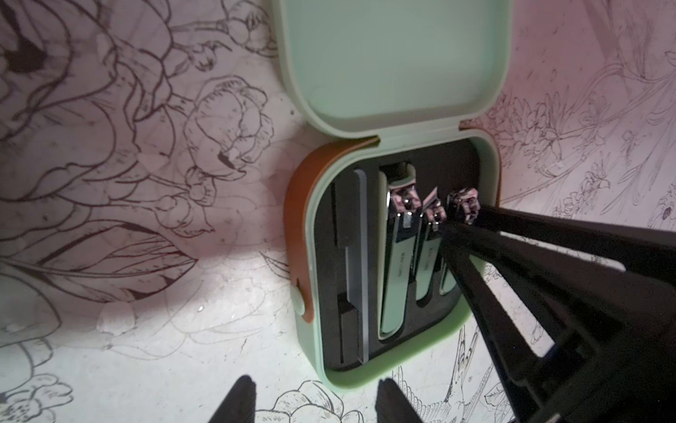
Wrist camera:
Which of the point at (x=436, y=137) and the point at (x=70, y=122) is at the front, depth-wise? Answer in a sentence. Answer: Between the point at (x=436, y=137) and the point at (x=70, y=122), the one that comes first in depth is the point at (x=70, y=122).
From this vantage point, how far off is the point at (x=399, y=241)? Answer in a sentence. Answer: From where the picture was taken, the point at (x=399, y=241) is about 0.137 m away.
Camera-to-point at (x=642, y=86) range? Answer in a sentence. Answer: Relative to the camera, the point at (x=642, y=86) sits at a depth of 0.251 m.
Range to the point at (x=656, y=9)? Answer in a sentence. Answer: The point at (x=656, y=9) lies at roughly 0.230 m from the camera.
